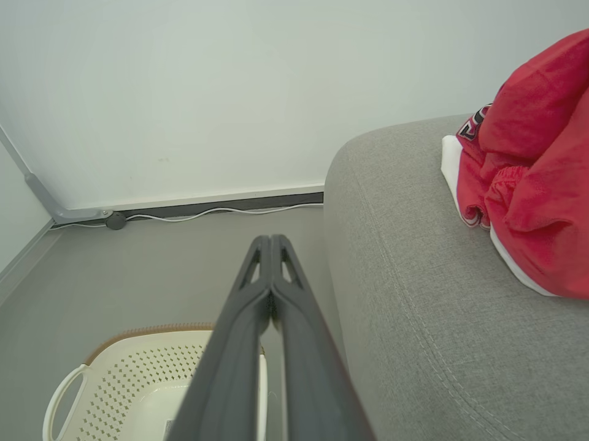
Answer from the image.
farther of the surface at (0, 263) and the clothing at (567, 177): the surface at (0, 263)
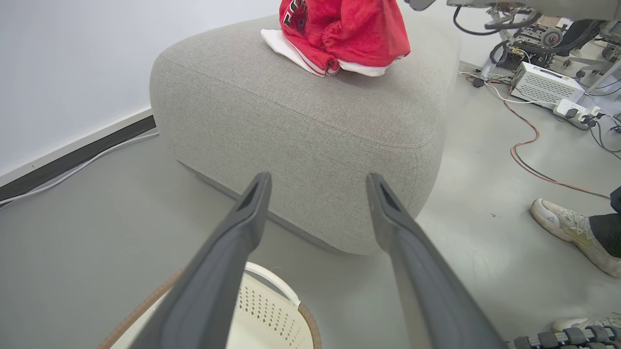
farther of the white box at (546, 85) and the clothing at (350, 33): the white box
